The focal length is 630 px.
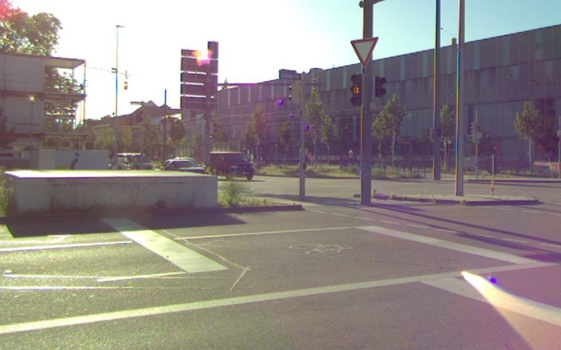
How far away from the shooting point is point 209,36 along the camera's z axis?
110 ft

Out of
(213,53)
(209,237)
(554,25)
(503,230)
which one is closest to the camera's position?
(209,237)

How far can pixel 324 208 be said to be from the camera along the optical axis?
13.7 meters

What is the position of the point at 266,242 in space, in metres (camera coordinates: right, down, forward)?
(-0.18, 0.94, 9.13)

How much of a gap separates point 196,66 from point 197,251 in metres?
25.8

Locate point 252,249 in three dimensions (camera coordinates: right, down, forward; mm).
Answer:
(-366, 968, 8608)

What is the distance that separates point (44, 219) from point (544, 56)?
241 ft

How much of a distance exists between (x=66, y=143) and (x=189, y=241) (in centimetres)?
4498

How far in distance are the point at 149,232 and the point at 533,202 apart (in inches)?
425

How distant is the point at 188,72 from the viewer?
33.2 meters

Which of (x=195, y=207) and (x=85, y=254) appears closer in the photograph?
(x=85, y=254)

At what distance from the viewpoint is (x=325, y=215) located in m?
12.3

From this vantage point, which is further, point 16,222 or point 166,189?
point 166,189

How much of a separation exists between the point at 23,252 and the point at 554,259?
6.85 meters

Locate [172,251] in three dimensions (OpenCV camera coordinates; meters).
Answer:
(-1.40, 0.96, 8.43)

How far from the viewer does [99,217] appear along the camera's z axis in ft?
39.2

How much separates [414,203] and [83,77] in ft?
127

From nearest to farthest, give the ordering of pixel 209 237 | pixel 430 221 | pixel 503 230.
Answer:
pixel 209 237 < pixel 503 230 < pixel 430 221

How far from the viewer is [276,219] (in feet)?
38.5

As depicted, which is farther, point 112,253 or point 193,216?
point 193,216

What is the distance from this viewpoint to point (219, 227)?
10.7 metres

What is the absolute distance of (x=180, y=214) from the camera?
1225 centimetres

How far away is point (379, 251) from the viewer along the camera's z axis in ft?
28.4
